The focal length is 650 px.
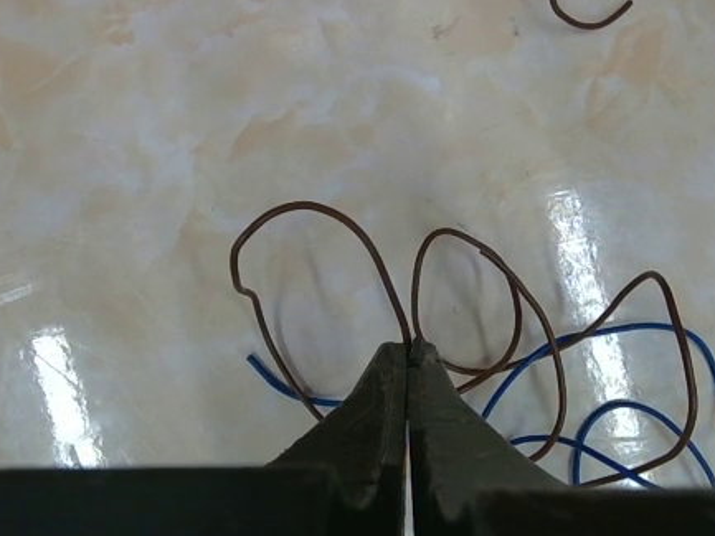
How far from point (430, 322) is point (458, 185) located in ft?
0.134

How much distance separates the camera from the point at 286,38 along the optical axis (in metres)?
0.187

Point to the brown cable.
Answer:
(309,205)

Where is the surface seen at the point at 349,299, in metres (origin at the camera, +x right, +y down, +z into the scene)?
(-0.002, 0.009, 0.186)

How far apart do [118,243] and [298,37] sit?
0.255 feet

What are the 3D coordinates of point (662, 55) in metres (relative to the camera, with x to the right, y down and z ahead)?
(0.093, -0.065, 0.191)

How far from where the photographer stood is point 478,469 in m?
0.076

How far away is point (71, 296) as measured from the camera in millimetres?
184

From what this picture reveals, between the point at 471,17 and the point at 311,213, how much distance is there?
0.075m

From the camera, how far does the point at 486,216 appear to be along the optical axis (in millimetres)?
188

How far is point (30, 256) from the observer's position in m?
0.184

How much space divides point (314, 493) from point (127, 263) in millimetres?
161

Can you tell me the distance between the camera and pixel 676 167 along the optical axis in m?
0.190

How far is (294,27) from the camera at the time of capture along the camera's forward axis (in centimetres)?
18.8

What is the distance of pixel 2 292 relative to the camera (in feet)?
0.603

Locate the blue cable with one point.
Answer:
[628, 325]
